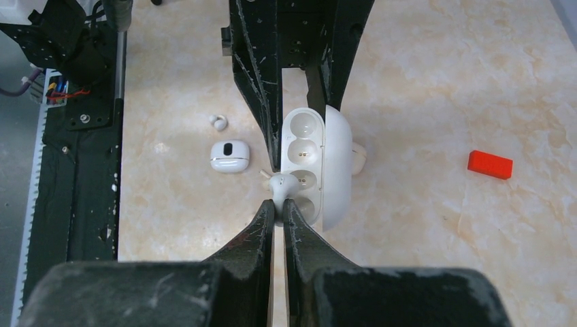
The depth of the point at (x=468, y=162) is 0.403 metres.
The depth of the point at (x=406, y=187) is 0.398 metres.
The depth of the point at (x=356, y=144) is 0.402 metres.
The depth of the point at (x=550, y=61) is 0.442 metres.
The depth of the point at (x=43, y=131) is 0.448 metres.
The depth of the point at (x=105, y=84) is 0.460 metres.
